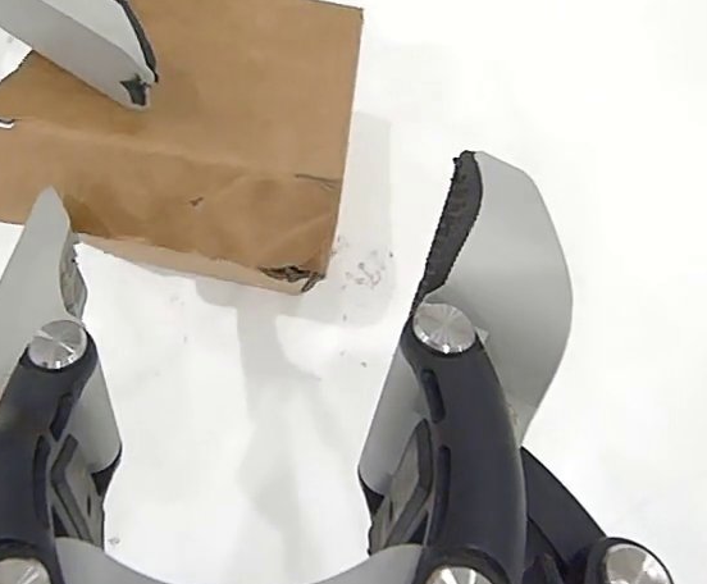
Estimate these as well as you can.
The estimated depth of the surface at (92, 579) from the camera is 63 mm.
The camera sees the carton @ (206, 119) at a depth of 129 mm.
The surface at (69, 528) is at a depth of 75 mm.
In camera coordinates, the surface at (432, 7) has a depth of 253 mm.
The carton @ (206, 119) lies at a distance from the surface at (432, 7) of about 162 mm.
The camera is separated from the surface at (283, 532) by 239 mm.
